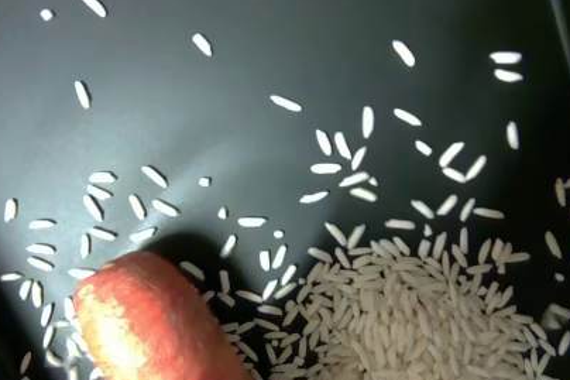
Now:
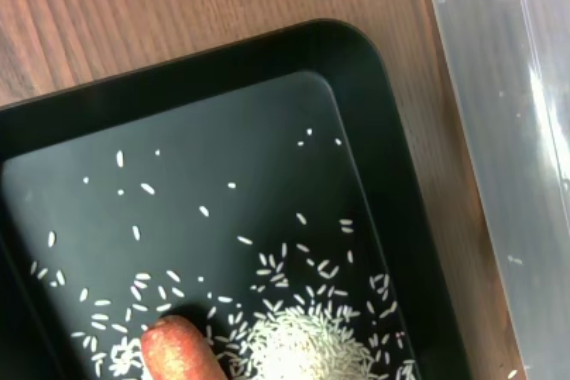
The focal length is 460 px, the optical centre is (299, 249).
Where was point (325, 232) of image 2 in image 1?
[456, 84]
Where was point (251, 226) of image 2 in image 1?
[298, 77]
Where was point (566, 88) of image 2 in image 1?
out of view
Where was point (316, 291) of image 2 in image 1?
[436, 209]
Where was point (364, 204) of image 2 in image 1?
[554, 20]
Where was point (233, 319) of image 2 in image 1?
[269, 261]
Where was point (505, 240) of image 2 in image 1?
out of view
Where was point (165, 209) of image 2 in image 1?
[133, 48]
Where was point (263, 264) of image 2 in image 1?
[324, 154]
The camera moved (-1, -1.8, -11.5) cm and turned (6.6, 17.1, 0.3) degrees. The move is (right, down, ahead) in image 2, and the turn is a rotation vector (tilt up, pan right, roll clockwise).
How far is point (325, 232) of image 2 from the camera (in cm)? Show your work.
Same point in image 1: (456, 84)
Lens distortion: small
With the camera's turn undone = (456, 84) rotated by (-6.6, -17.1, -0.3) degrees = (310, 148)
Shift in y = 148 - 232 = -84 px
Pixels from centre = 148 - 249 = -101 px
Depth = (focal length · move down - pixels from centre · move ahead) / shift = (460 · (-1.8) - (-101) · (-11.5)) / (-84) = (-828 - 1161.5) / (-84) = -1989.5 / (-84) = 23.7 cm
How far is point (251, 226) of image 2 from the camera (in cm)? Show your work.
Same point in image 1: (298, 77)
Lens distortion: small
With the camera's turn undone = (298, 77) rotated by (-6.6, -17.1, -0.3) degrees = (158, 129)
Shift in y = 129 - 226 = -97 px
Pixels from centre = 129 - 249 = -120 px
Depth = (focal length · move down - pixels from centre · move ahead) / shift = (460 · (-1.8) - (-120) · (-11.5)) / (-97) = (-828 - 1380) / (-97) = -2208 / (-97) = 22.8 cm
